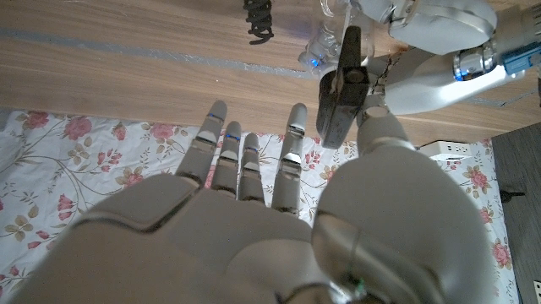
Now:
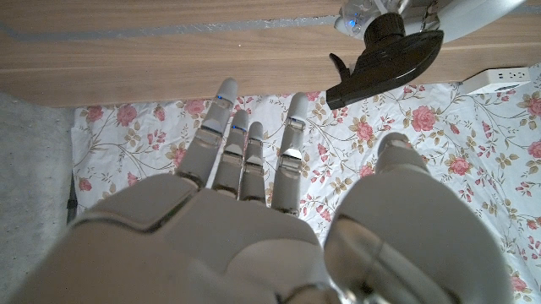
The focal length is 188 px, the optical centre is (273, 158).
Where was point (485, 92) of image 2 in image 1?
[438, 159]
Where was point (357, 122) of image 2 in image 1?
[328, 170]
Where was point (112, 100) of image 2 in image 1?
[64, 110]
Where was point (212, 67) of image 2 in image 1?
[186, 95]
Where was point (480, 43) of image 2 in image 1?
[433, 118]
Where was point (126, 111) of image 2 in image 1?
[79, 123]
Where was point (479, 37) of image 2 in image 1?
[432, 114]
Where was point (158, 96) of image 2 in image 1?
[122, 114]
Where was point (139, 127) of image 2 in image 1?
[91, 144]
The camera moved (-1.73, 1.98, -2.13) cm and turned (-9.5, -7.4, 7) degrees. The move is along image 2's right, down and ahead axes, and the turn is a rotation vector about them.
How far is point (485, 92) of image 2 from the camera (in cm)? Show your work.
In image 1: (438, 159)
Lens distortion: small
With the camera's turn undone = (438, 159) rotated by (9.5, 7.4, -7) degrees = (488, 100)
Shift in y = 100 - 92 = 8 px, too small to triangulate
Depth by eye: about 61.3 cm
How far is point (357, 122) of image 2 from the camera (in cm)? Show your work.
In image 1: (328, 170)
Lens distortion: small
With the camera's turn undone = (328, 170) rotated by (9.5, 7.4, -7) degrees = (355, 130)
Shift in y = 130 - 122 = 8 px, too small to triangulate
Depth by eye: about 61.0 cm
